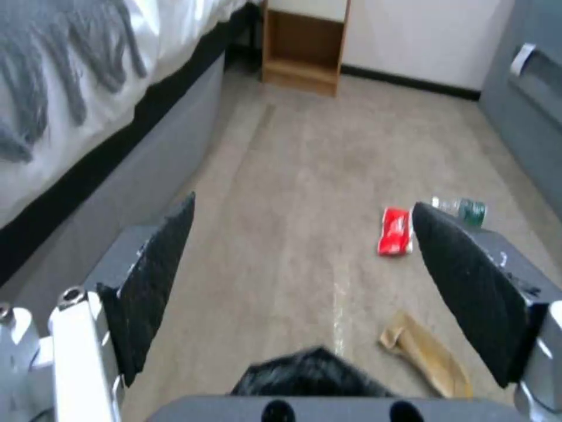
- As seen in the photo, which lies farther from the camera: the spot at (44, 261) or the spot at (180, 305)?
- The spot at (180, 305).
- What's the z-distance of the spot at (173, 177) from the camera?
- 78.7cm.
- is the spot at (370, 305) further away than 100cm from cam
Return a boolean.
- False
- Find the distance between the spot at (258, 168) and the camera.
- 97.8cm.
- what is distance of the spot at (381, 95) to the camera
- 153.9cm.
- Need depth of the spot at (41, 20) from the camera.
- 31.2cm.
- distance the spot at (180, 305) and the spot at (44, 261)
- 24.8cm.
